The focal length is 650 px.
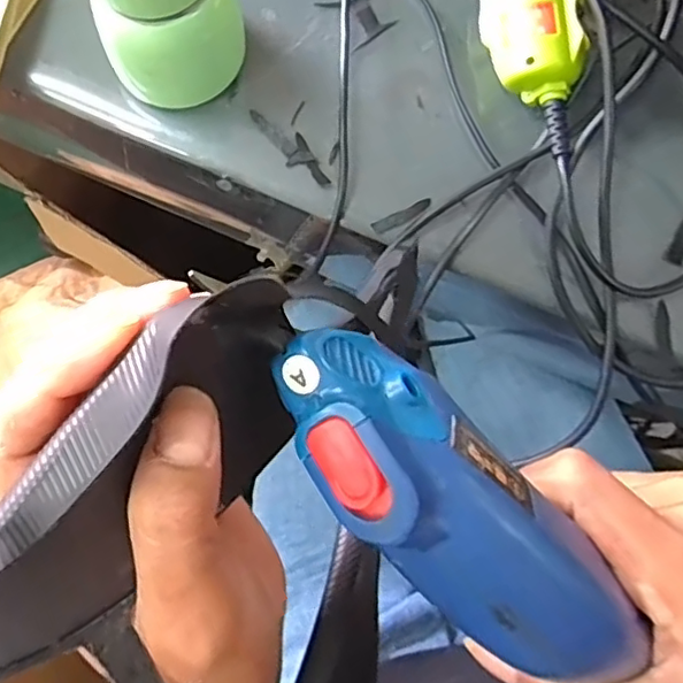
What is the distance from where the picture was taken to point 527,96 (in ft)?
1.207

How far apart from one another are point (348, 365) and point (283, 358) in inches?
0.70

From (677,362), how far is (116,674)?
0.336 meters

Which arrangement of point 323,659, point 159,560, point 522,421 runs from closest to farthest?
point 159,560, point 323,659, point 522,421

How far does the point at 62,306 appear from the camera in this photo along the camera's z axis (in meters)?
0.915

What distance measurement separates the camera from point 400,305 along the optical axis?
0.989 ft

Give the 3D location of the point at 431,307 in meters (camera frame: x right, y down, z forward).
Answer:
(0.062, -0.031, 0.501)

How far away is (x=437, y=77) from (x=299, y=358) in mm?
275

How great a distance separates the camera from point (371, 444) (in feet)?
0.558

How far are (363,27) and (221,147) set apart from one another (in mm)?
119

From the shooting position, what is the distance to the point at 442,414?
0.627 feet

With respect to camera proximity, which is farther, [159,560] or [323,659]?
[323,659]

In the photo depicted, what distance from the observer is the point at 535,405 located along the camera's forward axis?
1.744ft

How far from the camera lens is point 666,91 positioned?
1.291 feet

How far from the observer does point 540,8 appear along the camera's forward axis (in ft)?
1.150

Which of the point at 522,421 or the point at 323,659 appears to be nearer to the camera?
the point at 323,659

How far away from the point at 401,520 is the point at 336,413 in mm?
28

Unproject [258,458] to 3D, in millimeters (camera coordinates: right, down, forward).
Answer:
(-25, 30, 193)

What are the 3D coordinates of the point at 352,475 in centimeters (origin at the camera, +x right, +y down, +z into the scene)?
(0.1, 3.0, 17.2)

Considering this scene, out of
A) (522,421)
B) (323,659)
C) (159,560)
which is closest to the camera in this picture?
(159,560)

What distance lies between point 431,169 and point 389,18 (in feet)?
0.332

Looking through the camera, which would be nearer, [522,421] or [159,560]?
[159,560]

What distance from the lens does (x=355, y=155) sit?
375 mm
